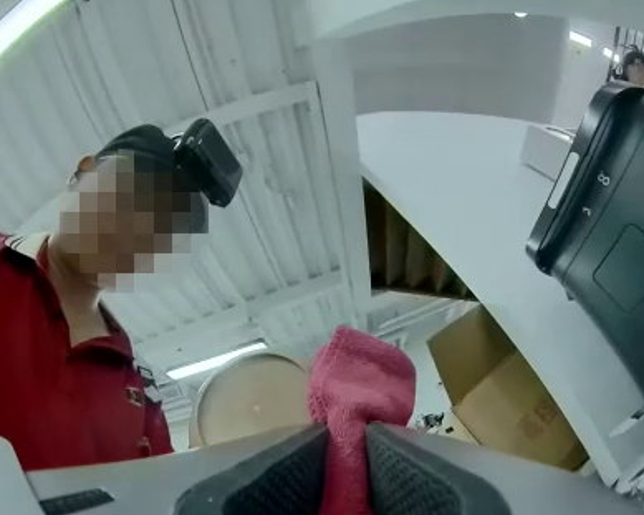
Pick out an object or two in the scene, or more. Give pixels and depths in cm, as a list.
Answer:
- cardboard box (512,393): 64.0 cm

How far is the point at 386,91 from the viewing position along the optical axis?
8.111ft

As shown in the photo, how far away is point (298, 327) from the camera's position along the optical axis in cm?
314.0

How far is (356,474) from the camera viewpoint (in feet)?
0.267

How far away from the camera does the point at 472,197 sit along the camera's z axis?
117.1 centimetres

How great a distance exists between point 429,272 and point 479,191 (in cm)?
151.1

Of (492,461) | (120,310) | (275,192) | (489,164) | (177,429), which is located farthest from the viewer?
(177,429)

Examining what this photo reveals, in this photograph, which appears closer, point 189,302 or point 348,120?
point 348,120

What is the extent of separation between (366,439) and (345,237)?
6.773ft

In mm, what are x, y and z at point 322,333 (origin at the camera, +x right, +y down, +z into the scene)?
(-10, 1064, 3388)

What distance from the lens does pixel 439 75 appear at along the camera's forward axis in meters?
2.393

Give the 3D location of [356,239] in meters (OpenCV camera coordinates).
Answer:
(0.300, -0.163, 2.173)

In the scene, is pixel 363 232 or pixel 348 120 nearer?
pixel 348 120

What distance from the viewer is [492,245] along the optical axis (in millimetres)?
888

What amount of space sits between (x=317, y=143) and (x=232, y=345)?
2440 mm

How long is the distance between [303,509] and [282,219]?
7.150ft

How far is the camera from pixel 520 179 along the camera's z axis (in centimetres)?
125.5

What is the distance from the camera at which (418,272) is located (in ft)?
8.433
